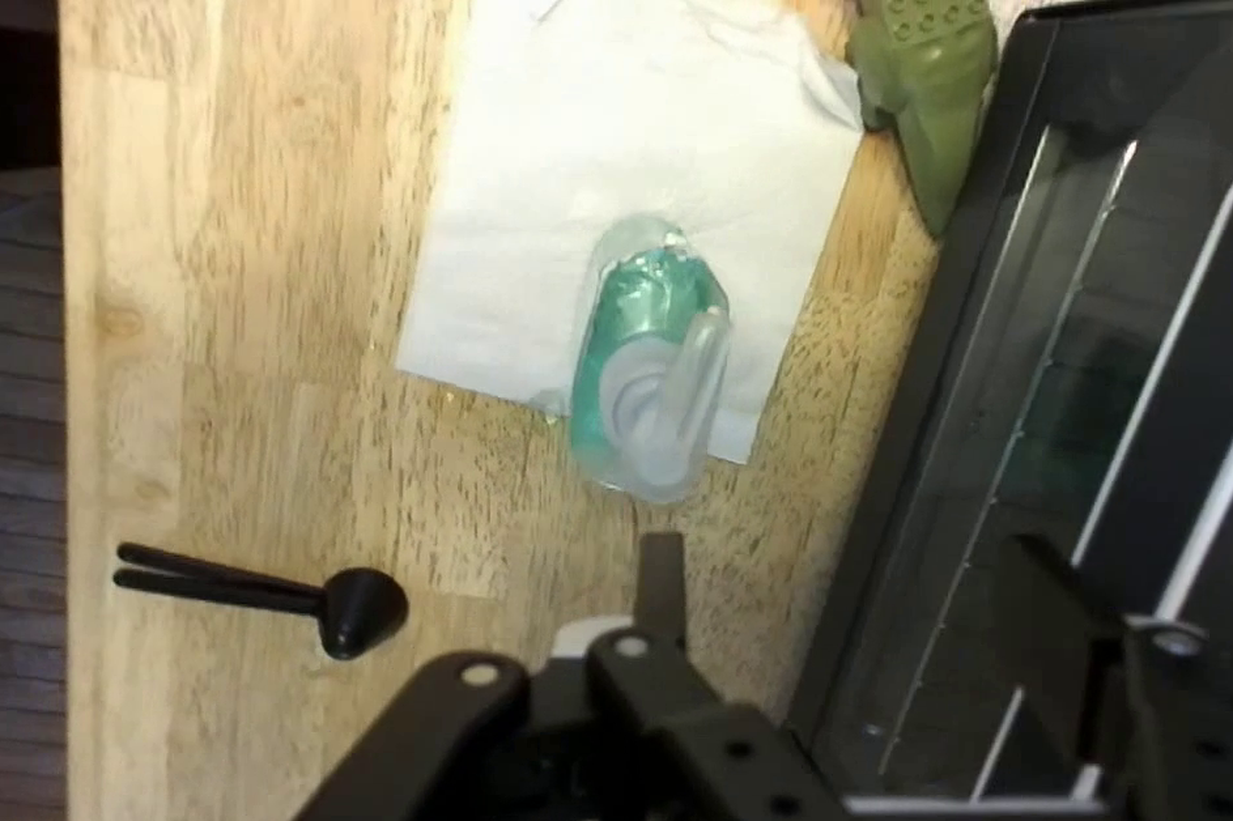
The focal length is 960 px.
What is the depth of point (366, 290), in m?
0.360
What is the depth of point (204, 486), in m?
0.384
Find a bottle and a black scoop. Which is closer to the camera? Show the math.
Bottle: pixel (641, 381), depth ~ 24.4 cm
Black scoop: pixel (364, 608), depth ~ 38.8 cm
Compare the depths: 24.4 < 38.8
Closer to the camera: bottle
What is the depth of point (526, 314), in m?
0.366
